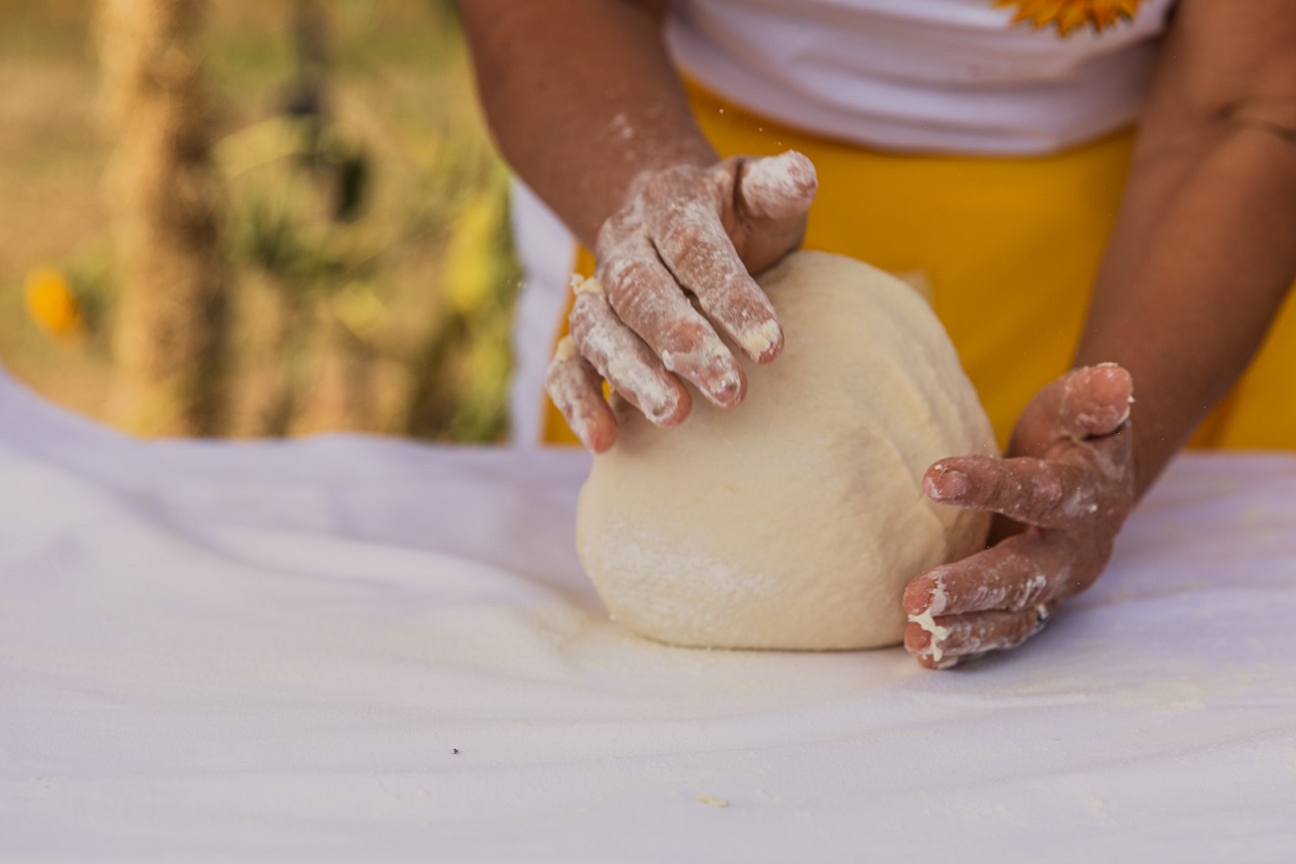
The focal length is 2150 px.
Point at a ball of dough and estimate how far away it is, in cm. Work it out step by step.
Location: (794, 478)
Edges: (636, 630), (946, 336)
Apparent size = sqrt((946 - 636)^2 + (630 - 336)^2) = 427 px
True size: about 17.8 cm
Distance = focal length * true size / apparent size = 2150 * 17.8 / 427 = 89.6 cm
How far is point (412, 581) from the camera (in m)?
0.98
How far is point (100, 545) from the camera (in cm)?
97.6
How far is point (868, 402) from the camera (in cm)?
90.9
